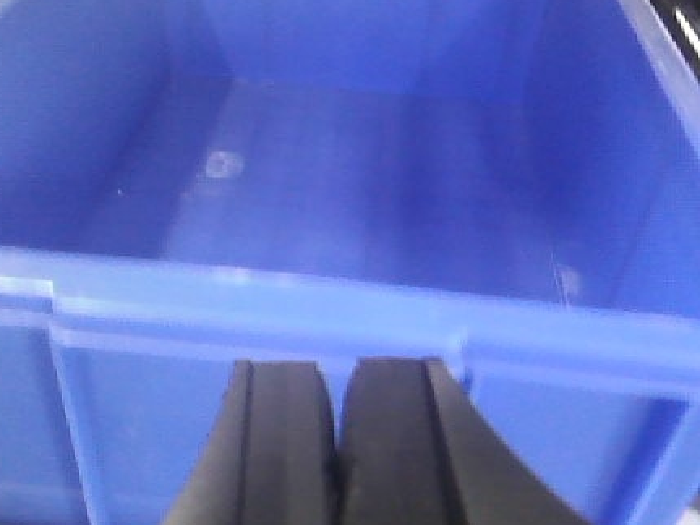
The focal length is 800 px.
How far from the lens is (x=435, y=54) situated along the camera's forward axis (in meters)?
0.66

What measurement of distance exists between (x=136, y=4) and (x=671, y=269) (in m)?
0.42

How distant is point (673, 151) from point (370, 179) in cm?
26.6

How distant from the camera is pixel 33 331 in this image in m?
0.26

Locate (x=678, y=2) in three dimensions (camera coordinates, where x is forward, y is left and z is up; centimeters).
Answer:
(91.3, -37.7, 29.9)

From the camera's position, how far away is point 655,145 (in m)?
0.37

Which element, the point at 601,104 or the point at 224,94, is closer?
the point at 601,104

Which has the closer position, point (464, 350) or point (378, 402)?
point (378, 402)

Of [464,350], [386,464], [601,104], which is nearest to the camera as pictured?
[386,464]

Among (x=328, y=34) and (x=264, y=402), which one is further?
(x=328, y=34)

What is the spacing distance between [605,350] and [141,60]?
46.9 cm

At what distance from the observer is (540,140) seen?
23.86 inches

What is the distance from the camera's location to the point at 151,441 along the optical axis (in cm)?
30.1

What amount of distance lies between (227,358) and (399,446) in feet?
0.52

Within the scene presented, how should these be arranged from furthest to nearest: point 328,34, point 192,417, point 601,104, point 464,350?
point 328,34, point 601,104, point 192,417, point 464,350

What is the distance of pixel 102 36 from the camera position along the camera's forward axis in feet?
1.72

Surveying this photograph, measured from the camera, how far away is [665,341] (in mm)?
242

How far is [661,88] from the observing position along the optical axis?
371 mm

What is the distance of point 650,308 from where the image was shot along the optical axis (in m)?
0.36

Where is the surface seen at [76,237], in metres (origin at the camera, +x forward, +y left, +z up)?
(0.501, 0.171, 0.016)

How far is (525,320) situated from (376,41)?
463 mm

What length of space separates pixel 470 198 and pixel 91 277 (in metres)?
0.37

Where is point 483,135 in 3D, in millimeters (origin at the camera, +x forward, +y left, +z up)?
(641, -107, 102)
